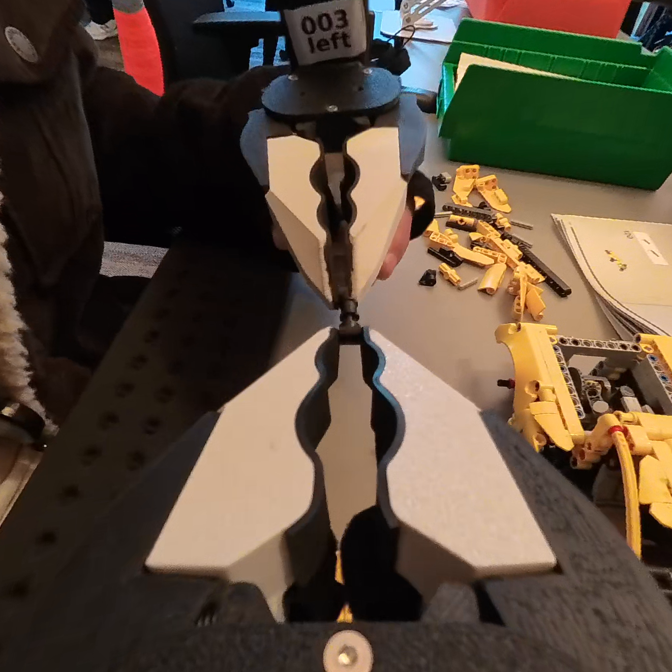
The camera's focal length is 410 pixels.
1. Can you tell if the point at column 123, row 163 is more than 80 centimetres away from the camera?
No.
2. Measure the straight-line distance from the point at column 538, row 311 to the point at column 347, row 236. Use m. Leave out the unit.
0.228
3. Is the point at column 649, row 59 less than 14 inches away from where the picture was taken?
No.
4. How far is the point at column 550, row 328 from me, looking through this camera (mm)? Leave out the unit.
259
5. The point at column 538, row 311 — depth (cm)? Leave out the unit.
32.6
